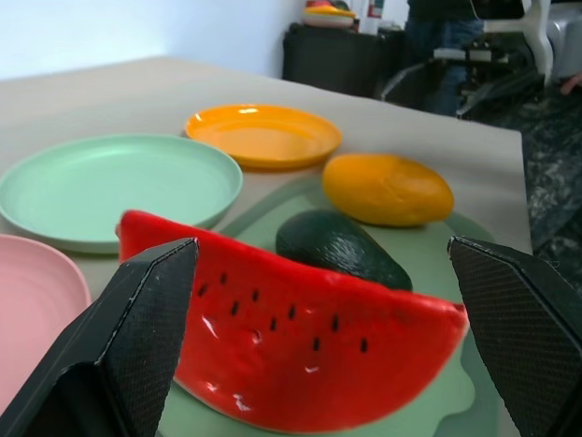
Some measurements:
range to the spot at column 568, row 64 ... 0.27 m.
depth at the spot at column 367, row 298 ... 0.14 m.
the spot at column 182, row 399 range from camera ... 0.17 m.
